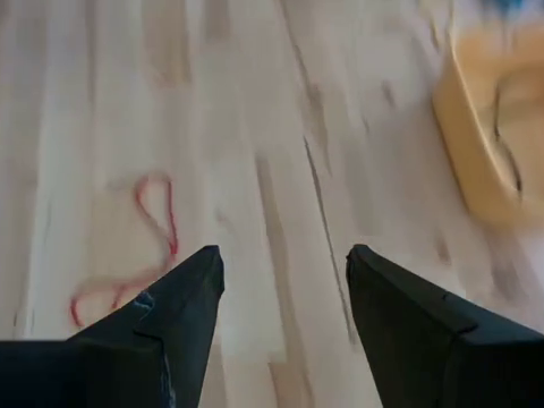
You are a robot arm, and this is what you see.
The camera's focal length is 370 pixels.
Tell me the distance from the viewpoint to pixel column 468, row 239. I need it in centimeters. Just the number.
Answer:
28
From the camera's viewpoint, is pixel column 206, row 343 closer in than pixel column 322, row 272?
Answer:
yes
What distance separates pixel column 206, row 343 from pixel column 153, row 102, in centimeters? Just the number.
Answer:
28
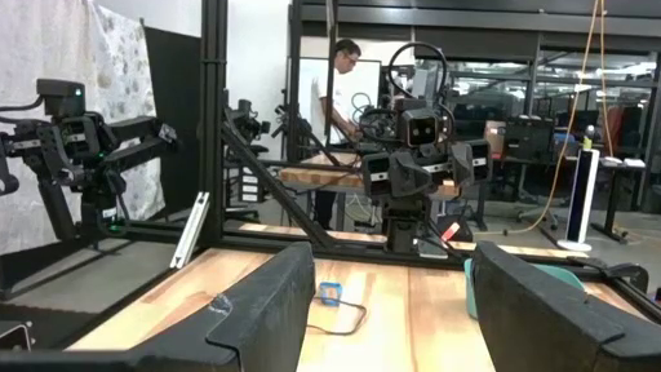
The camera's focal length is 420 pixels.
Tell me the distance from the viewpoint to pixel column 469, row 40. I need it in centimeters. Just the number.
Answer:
335
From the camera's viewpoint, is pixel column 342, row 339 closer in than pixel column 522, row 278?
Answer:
no
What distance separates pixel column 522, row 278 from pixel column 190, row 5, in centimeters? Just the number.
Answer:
356
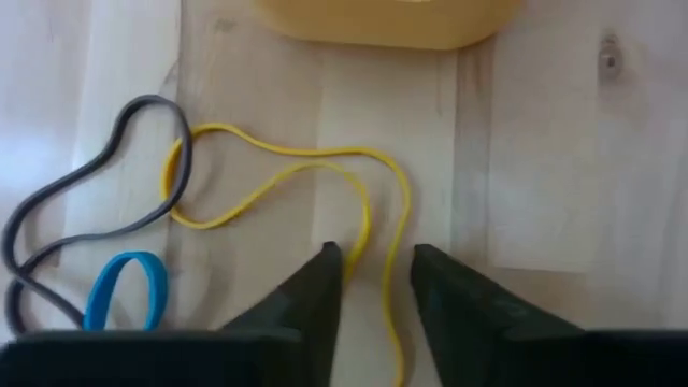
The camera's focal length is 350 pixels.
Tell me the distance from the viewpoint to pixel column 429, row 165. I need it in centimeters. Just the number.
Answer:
10
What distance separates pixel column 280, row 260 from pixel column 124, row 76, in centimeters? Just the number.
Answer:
8
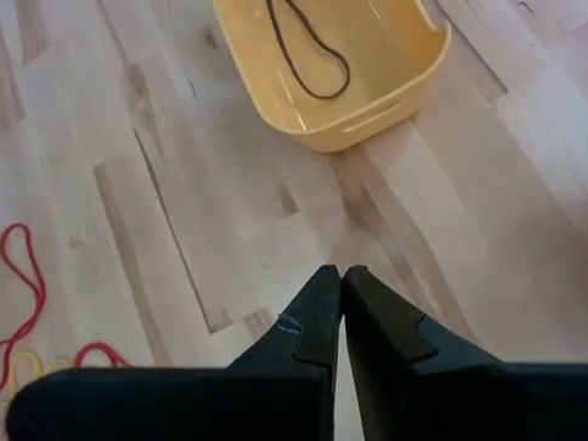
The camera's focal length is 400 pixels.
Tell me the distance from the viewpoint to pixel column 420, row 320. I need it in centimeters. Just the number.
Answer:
7
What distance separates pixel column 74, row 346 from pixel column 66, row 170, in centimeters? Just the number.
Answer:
13
